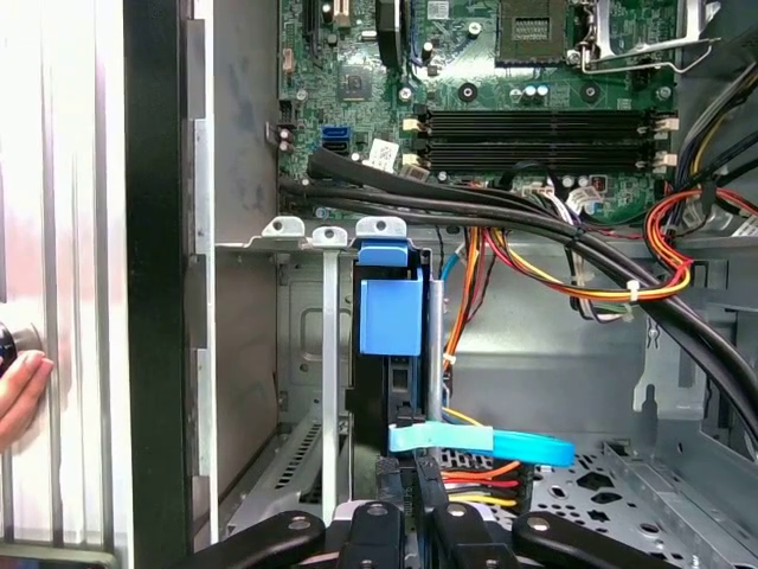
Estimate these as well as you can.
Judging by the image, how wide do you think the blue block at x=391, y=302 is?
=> Roughly 2.1 centimeters.
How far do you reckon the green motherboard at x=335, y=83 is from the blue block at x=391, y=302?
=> Around 19.3 centimeters, point to point.
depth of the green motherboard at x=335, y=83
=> It's about 29.7 centimeters away.
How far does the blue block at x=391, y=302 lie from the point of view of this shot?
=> 16.3 centimeters.
